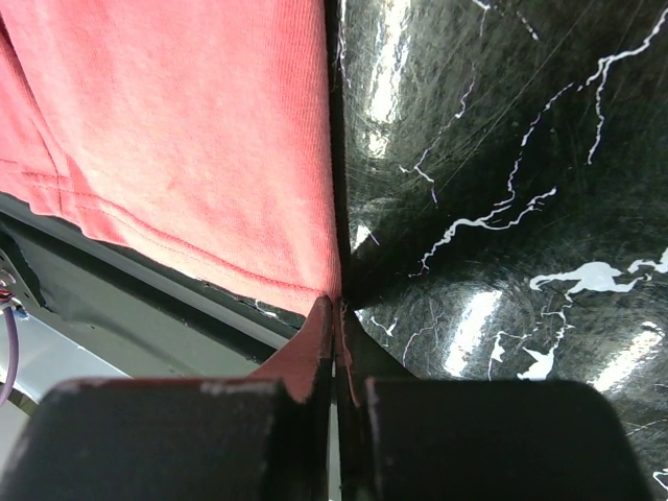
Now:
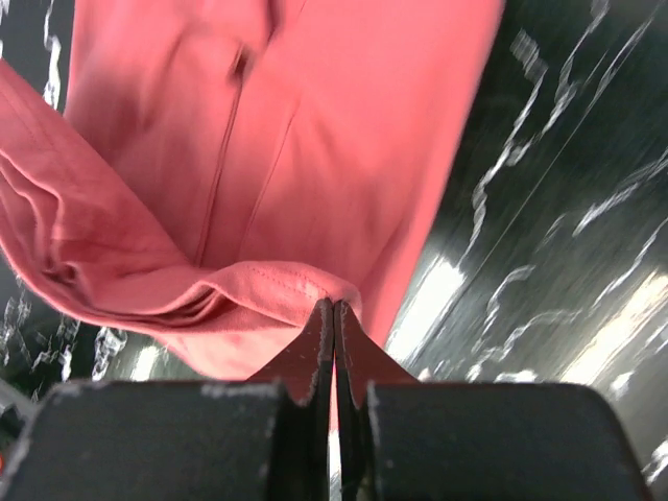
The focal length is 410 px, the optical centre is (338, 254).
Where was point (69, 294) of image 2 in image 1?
out of view
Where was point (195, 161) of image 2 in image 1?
out of view
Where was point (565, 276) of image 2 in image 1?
out of view
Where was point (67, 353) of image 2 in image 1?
out of view
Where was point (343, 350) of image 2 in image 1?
on the gripper
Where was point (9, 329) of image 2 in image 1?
out of view
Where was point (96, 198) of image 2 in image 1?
out of view
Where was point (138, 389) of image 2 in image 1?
on the gripper
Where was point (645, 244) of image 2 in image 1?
out of view
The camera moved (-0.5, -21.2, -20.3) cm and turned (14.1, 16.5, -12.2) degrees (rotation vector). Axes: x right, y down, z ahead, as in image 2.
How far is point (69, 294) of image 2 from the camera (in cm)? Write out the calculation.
Same point in image 1: out of view, so can't triangulate
Estimated depth ≈ 20.5 cm
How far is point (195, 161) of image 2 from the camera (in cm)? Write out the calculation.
Same point in image 1: out of view, so can't triangulate
Estimated depth ≈ 24.4 cm
